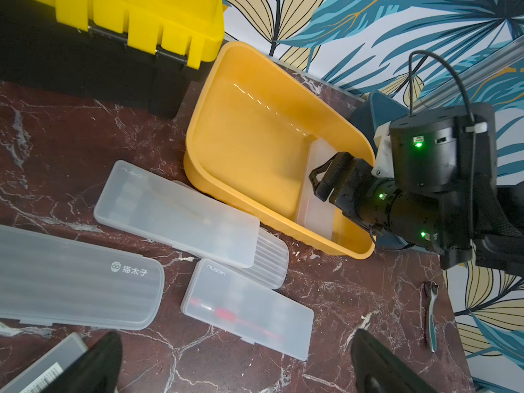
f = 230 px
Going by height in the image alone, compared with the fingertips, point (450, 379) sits lower.
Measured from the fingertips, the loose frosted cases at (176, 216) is 0.203 meters away.
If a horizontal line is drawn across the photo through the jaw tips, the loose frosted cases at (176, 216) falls above it.
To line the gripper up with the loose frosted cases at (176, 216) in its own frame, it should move 0.071 meters to the left and 0.048 meters down.
